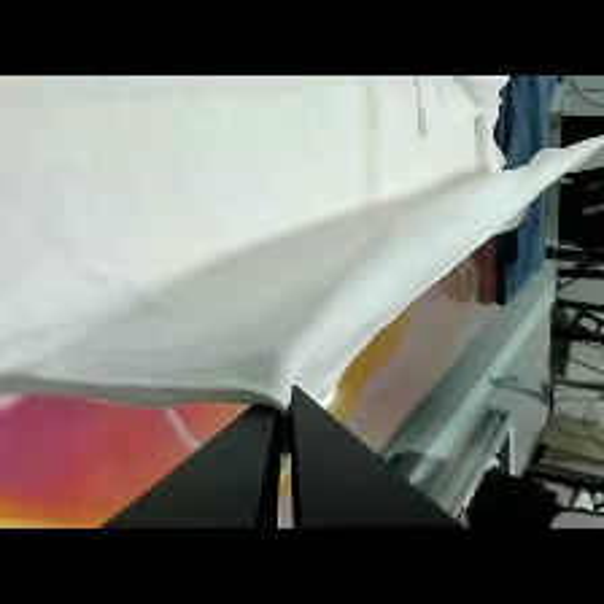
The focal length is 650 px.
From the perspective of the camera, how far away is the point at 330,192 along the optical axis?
1.449 ft

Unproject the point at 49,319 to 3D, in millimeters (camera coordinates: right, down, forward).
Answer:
(-94, 3, 264)

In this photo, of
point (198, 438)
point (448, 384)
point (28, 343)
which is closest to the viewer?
point (28, 343)

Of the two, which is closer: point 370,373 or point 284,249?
point 284,249

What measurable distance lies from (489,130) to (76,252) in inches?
21.54

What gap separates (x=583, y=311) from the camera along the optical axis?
2.855m

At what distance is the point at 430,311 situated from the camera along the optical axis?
714mm

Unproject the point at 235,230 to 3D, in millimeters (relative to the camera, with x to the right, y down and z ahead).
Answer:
(-25, -46, 359)

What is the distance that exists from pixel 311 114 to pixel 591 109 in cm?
301.4

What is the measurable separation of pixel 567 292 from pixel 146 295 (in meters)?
2.909

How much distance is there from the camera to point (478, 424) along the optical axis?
858mm

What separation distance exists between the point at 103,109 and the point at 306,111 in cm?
16.5

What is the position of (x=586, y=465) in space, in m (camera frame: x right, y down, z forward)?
(1.506, 0.754, 3.195)

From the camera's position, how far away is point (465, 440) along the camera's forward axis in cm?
81.1

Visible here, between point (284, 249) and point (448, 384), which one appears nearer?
point (284, 249)

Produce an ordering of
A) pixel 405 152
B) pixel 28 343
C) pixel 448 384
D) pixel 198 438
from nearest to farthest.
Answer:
pixel 28 343 < pixel 198 438 < pixel 405 152 < pixel 448 384

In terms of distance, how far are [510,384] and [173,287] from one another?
2.560ft

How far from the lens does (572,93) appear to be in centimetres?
299.5

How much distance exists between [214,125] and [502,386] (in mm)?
731

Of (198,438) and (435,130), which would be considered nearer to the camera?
(198,438)

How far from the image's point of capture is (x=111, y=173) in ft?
0.927

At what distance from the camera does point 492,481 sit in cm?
80.6

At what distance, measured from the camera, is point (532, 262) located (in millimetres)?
913
